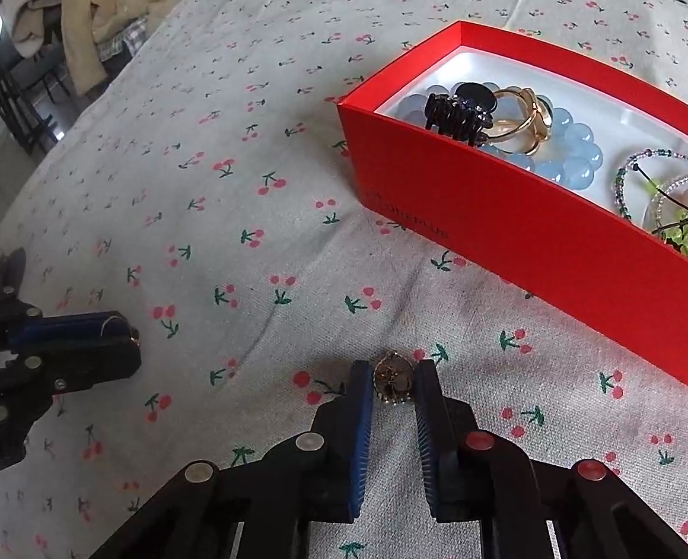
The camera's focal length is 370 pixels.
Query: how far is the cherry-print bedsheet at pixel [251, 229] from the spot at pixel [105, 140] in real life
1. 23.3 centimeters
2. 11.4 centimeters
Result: 1
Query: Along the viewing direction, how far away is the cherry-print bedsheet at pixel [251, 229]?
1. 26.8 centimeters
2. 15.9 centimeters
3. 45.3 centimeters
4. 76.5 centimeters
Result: 2
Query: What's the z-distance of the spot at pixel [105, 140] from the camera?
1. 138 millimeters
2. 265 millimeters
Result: 2
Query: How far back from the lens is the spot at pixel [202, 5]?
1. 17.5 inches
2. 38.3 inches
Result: 1
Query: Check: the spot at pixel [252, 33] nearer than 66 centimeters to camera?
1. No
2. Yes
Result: 2
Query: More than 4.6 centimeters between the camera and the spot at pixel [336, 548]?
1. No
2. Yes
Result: 2
